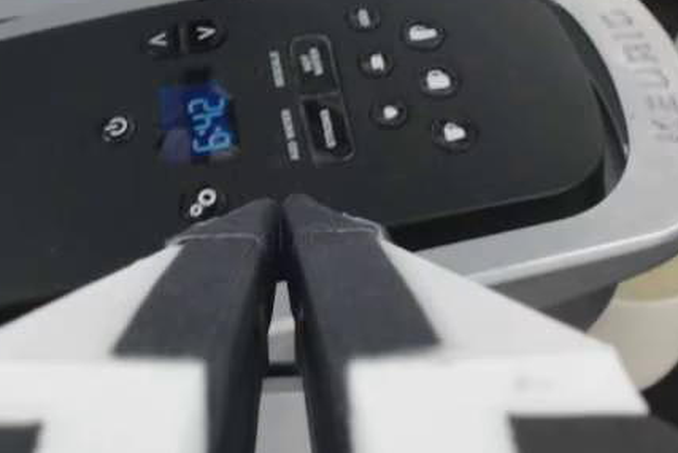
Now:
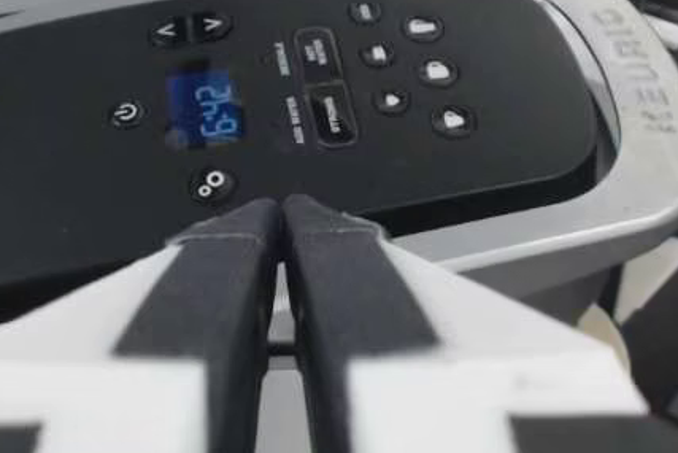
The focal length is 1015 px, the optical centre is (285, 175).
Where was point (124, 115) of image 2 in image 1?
[114, 130]
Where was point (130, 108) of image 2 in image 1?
[121, 123]
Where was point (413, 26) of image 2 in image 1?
[414, 32]
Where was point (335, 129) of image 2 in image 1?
[331, 143]
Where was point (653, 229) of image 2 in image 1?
[661, 246]
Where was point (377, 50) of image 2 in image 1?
[375, 58]
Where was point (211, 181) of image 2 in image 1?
[203, 200]
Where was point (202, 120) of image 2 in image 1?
[194, 134]
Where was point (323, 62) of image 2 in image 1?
[319, 72]
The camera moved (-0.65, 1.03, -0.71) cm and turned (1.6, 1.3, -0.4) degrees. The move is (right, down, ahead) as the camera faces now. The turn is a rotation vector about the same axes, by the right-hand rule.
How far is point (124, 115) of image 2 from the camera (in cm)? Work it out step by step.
Same point in image 1: (114, 130)
Lens distortion: small
Without the rotation = (114, 130) rotated by (-1.6, -1.3, 0.4) degrees = (91, 157)
Shift in y = 157 - 115 = 42 px
Pixels from centre = 157 - 175 = -18 px
Depth = (focal length × move down - pixels from centre × move ahead) / shift = (1015 × 1.03 - (-18) × (-0.71)) / 42 = (1045.45 - 12.78) / 42 = 1032.67 / 42 = 24.6 cm
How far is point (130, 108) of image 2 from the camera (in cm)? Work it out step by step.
Same point in image 1: (121, 123)
Lens distortion: small
Without the rotation = (121, 123) rotated by (-1.6, -1.3, 0.4) degrees = (98, 150)
Shift in y = 150 - 108 = 42 px
Pixels from centre = 150 - 175 = -25 px
Depth = (focal length × move down - pixels from centre × move ahead) / shift = (1015 × 1.03 - (-25) × (-0.71)) / 42 = (1045.45 - 17.75) / 42 = 1027.7 / 42 = 24.5 cm
